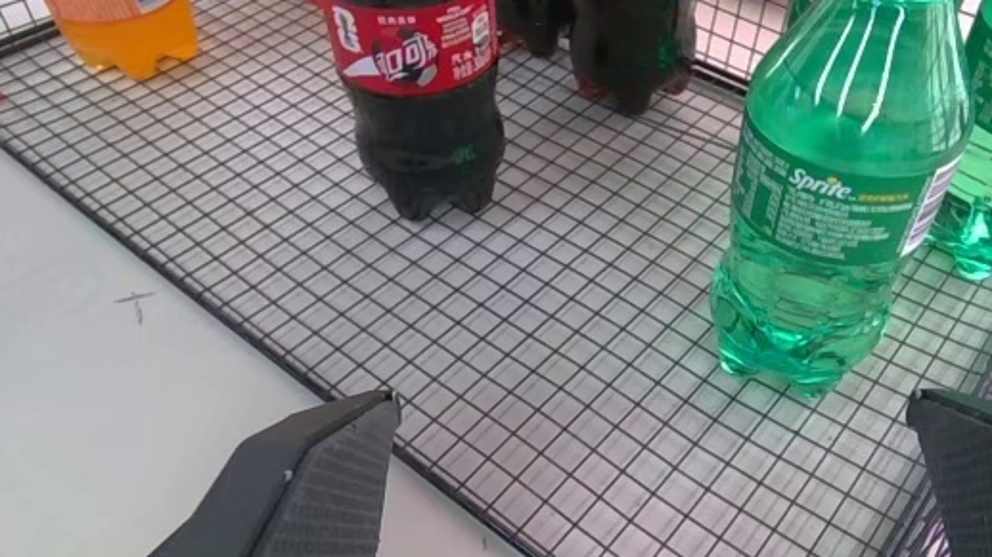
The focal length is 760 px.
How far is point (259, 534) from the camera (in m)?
0.066
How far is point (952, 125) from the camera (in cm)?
20.3
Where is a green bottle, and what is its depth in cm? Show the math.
Pixel: (843, 165)
Edges: (744, 119), (960, 159)
Apparent span = √((960 − 744)² + (159 − 119)²) = 220 px
True span ≈ 6.2 cm
Distance = focal length × true span / apparent span = 760 × 6.2 / 220 = 21.4 cm
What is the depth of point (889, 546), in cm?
24.0
